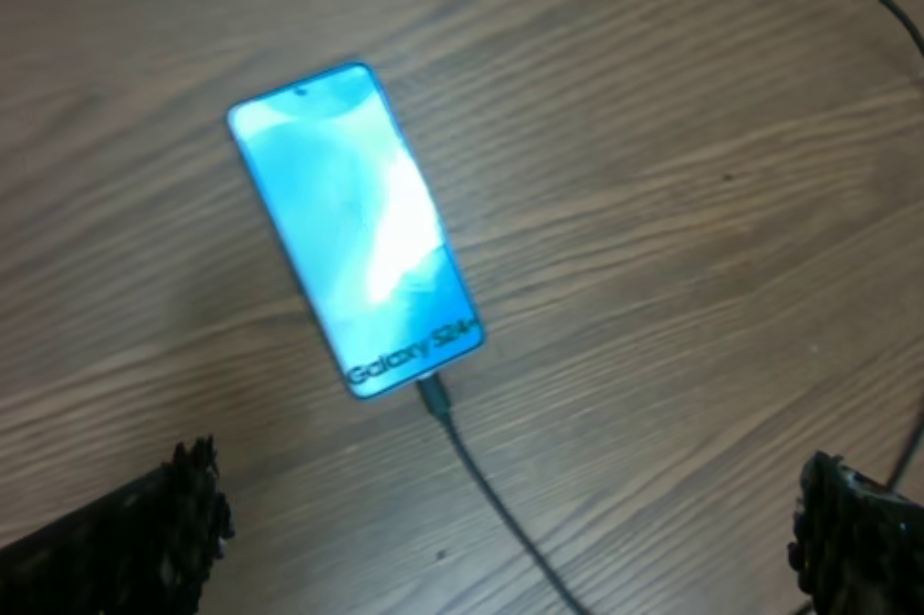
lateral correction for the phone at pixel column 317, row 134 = 9.5 cm to the left.
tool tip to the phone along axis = 23.1 cm.
